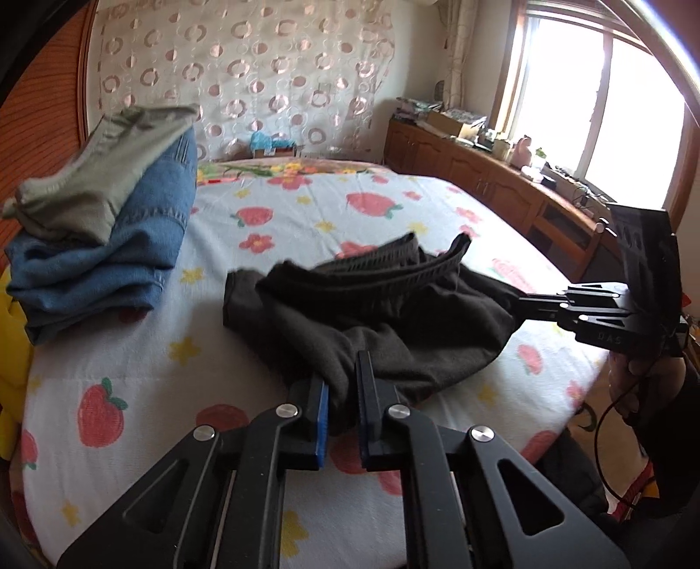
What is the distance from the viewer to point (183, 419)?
0.406 ft

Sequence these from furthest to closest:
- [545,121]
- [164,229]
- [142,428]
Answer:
1. [545,121]
2. [164,229]
3. [142,428]

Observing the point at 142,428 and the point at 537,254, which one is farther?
the point at 537,254

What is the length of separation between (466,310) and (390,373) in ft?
0.22

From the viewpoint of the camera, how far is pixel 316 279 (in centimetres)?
14.1

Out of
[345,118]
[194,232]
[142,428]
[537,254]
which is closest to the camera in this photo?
[142,428]

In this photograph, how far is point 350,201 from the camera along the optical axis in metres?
0.34

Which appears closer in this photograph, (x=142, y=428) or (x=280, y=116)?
(x=142, y=428)

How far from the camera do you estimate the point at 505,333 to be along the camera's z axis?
0.533ft

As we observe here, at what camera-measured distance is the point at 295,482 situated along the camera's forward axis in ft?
0.37

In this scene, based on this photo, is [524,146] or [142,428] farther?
[524,146]

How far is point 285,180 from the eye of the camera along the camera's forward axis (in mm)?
368

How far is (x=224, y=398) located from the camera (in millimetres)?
140

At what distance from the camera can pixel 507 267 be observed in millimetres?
301

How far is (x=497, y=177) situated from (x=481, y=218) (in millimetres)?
1126

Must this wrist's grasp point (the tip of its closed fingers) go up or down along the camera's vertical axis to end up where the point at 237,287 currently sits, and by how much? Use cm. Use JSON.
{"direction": "up", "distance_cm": 4.1}

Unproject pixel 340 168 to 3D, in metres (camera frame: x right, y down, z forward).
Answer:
(-0.013, -0.653, 1.278)

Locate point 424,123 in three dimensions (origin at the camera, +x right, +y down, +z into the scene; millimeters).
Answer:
(586, -1243, 1605)

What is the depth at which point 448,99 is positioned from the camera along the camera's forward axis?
1.53 meters

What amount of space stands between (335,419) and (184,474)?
0.219 feet

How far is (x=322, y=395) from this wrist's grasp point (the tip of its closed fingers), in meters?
0.04

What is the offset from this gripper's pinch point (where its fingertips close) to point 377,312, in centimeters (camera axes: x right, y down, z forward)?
(1.9, -2.6, 1.6)

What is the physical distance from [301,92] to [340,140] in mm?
502

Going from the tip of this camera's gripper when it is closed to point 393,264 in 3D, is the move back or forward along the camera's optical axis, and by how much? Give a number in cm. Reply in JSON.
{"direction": "forward", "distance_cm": 4.3}

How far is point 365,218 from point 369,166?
49.33 inches

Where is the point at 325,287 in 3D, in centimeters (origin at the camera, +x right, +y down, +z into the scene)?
(-0.9, -0.5, 14.0)

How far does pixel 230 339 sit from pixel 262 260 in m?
0.09
